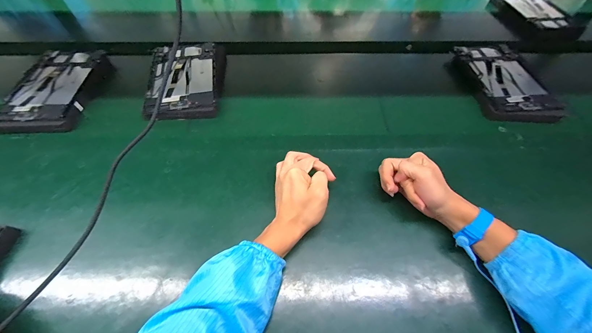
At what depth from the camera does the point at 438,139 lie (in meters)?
0.540

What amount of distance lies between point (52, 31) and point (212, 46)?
3.836ft

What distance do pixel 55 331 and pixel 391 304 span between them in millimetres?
463

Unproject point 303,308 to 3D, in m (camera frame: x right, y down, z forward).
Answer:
(0.010, 0.201, 0.354)

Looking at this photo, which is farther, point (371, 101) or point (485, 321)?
point (371, 101)

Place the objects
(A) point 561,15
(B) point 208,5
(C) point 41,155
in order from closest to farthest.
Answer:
(C) point 41,155 → (A) point 561,15 → (B) point 208,5

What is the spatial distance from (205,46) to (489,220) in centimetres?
72.7

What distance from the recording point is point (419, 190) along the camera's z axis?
1.232 ft

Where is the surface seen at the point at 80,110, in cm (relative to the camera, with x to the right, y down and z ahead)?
(-48.3, -12.6, 56.0)

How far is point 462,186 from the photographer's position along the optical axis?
0.581 metres

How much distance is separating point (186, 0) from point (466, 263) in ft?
4.064

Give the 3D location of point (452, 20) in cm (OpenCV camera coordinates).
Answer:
(55.3, -51.7, 88.7)

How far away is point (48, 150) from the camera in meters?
0.503

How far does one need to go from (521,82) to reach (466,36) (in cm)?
39.3

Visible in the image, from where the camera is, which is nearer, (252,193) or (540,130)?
(252,193)

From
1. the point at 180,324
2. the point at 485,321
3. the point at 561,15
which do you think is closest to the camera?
the point at 180,324

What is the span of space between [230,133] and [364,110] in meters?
0.304

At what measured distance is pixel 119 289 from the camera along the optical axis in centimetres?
36.1

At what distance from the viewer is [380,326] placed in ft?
1.116

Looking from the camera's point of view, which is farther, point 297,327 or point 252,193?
point 252,193

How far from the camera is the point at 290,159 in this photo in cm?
42.2

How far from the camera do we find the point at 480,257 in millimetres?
371

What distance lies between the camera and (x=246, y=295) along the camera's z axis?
0.294 m
